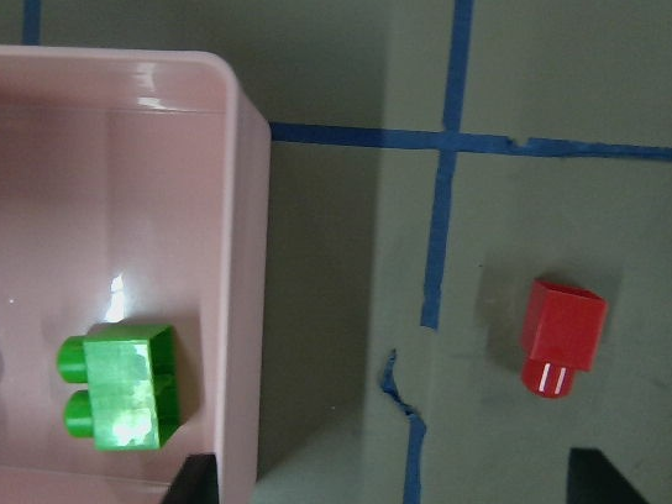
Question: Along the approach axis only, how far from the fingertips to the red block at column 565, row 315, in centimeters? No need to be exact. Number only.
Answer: 13

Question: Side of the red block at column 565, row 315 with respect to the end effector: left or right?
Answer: right

